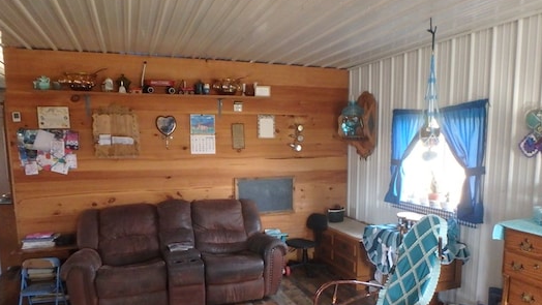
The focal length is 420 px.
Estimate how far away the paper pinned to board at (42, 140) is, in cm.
417.6
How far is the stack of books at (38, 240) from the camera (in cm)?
408.6
